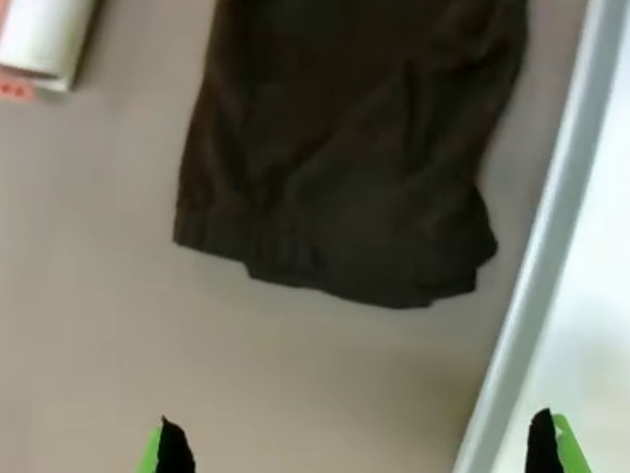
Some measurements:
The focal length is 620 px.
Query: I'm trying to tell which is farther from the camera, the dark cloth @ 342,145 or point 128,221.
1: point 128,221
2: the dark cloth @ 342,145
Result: 1
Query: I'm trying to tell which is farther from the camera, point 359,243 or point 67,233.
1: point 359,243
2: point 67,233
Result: 2
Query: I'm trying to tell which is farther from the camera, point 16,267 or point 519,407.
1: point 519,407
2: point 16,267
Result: 2
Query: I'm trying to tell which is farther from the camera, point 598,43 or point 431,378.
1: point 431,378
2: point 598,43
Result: 1
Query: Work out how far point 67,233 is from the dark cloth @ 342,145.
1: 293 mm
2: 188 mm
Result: 2
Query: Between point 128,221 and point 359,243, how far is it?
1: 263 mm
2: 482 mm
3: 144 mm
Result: 3
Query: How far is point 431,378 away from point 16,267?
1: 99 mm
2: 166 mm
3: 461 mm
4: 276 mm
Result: 4
